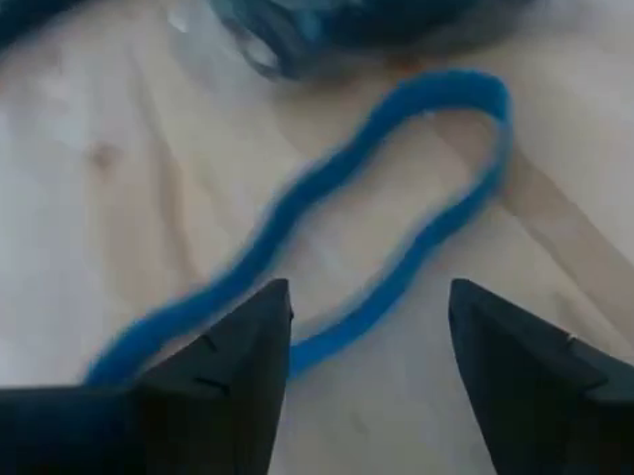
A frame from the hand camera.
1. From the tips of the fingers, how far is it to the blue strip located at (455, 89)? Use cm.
8.6
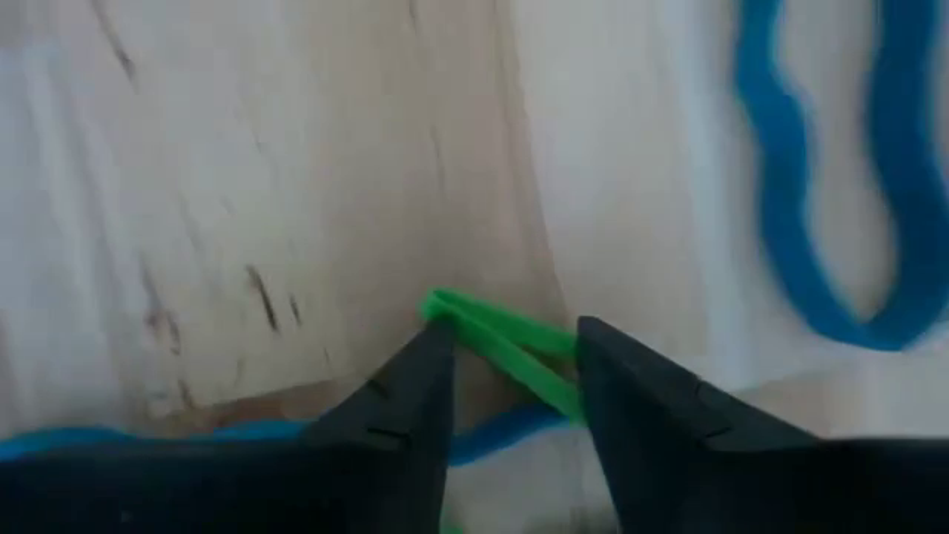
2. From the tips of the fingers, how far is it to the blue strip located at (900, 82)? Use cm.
12.2
